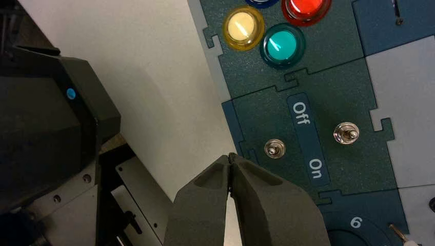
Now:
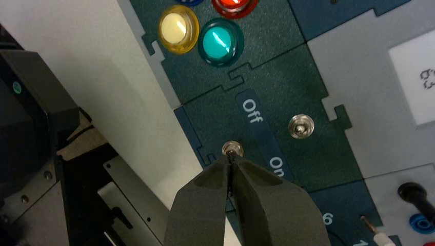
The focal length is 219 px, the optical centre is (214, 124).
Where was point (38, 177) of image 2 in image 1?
[76, 179]
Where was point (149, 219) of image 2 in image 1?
[155, 225]
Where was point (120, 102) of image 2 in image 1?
[149, 111]
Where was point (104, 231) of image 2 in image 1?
[117, 236]
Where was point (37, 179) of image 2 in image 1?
[75, 182]
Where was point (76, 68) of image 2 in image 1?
[108, 75]
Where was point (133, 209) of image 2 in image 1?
[142, 214]
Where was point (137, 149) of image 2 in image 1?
[160, 158]
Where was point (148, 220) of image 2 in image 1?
[155, 226]
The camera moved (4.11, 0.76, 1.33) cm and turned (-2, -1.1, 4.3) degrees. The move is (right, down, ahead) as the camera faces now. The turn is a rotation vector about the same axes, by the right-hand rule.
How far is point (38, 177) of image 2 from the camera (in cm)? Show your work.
Match in image 1: (76, 179)
Lens distortion: small
Corrected for the turn = (76, 179) rotated by (2, 1.1, -4.3) degrees = (87, 180)
Disparity in x = 87 - 38 = 49 px
Pixels from centre = 87 - 214 = -127 px
Depth = (focal length × move right - pixels from centre × move ahead) / disparity = (219 × 4.11 - (-127) × 1.33) / 49 = (900.09 - (-168.91)) / 49 = 1069 / 49 = 21.8 cm
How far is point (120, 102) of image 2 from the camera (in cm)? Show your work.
Match in image 1: (149, 111)
Lens distortion: small
Corrected for the turn = (149, 111) rotated by (2, 1.1, -4.3) degrees = (152, 108)
Disparity in x = 152 - 120 = 32 px
Pixels from centre = 152 - 214 = -62 px
Depth = (focal length × move right - pixels from centre × move ahead) / disparity = (219 × 4.11 - (-62) × 1.33) / 32 = (900.09 - (-82.46)) / 32 = 982.55 / 32 = 30.7 cm
